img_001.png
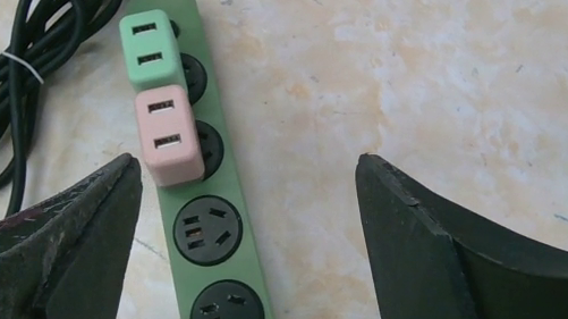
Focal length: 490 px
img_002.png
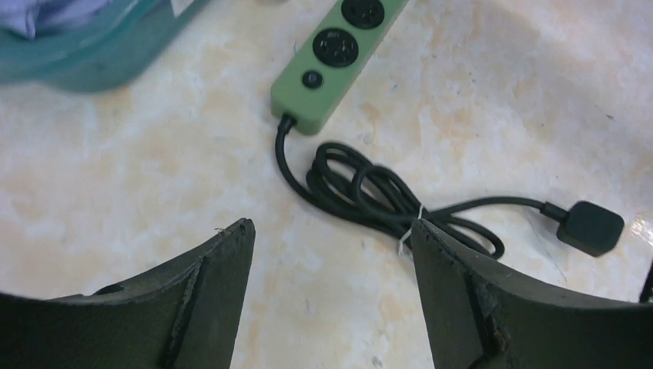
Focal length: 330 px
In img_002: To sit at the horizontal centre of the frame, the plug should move left.
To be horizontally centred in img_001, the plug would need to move right.
